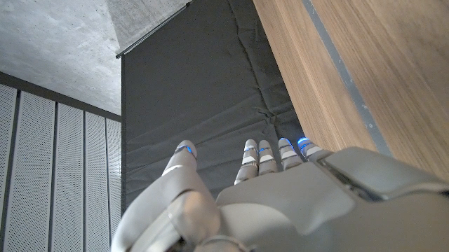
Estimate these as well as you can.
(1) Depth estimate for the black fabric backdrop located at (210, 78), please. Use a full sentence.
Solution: The distance from the camera to the black fabric backdrop located at (210, 78) comes out to 71.4 centimetres.
